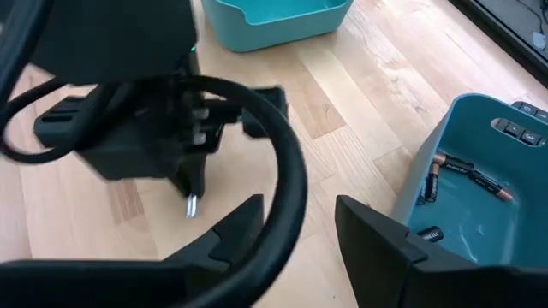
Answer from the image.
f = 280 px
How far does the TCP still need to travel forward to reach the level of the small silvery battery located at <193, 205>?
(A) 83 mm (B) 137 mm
B
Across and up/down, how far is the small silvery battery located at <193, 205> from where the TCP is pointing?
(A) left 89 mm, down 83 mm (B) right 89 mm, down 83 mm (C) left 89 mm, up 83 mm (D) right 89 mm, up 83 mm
A
